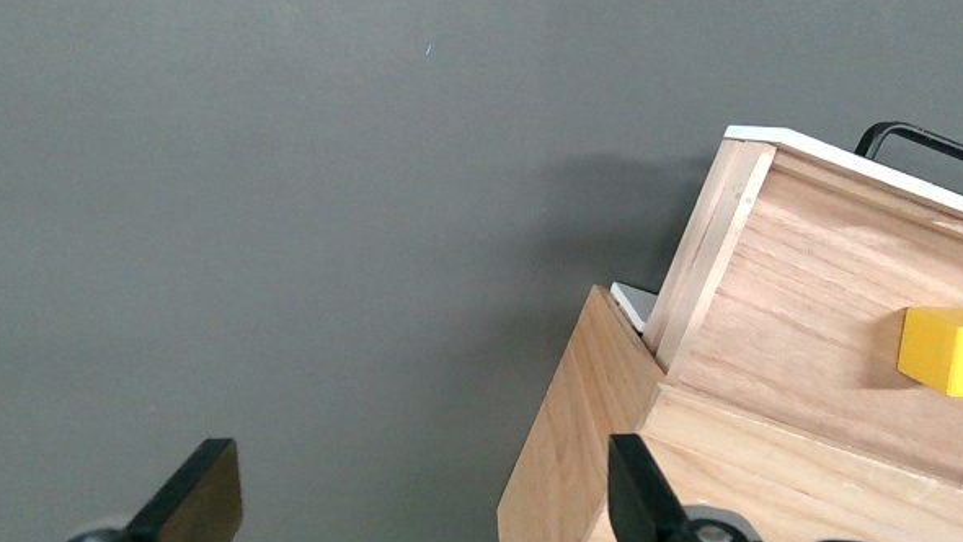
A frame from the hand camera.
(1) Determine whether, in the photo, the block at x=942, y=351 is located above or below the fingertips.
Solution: Above.
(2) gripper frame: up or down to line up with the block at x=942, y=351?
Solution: Down.
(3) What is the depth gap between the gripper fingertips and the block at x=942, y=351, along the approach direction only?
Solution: 26.9 cm.
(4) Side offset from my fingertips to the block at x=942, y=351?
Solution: Right 34.0 cm.
